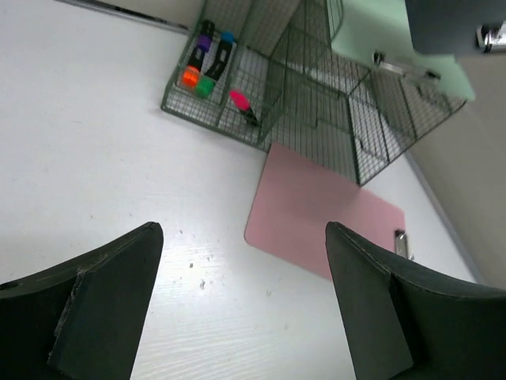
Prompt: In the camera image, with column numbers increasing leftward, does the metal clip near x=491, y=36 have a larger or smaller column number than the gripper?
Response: smaller

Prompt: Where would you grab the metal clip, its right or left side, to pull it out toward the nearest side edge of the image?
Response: right

